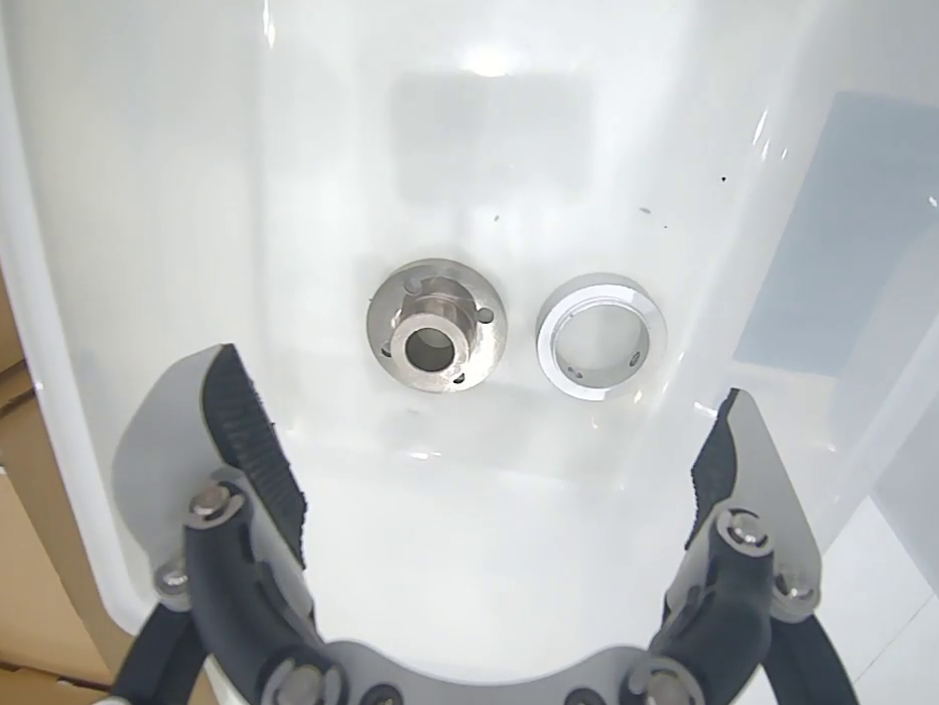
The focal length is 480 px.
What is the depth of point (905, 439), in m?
0.216
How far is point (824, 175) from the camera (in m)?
0.164
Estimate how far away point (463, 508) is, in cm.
24.9
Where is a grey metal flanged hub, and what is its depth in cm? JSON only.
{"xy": [435, 334], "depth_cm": 18.2}
